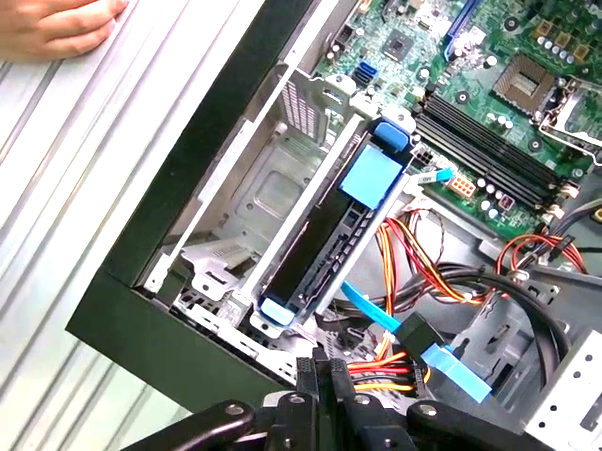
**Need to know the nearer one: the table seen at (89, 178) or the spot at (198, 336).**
spot at (198, 336)

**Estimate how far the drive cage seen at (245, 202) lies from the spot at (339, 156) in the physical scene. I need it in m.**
0.170

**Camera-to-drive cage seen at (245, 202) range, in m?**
0.347

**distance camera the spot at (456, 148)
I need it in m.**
0.321

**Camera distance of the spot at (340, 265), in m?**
0.202

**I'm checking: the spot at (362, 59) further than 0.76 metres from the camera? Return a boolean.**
False

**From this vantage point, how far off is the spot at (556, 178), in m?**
0.318

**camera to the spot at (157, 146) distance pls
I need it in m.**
0.354

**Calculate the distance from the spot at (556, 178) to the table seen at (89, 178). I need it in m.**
0.427

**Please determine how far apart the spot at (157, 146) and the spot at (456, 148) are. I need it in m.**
0.274

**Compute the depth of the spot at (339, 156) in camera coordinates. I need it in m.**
0.193

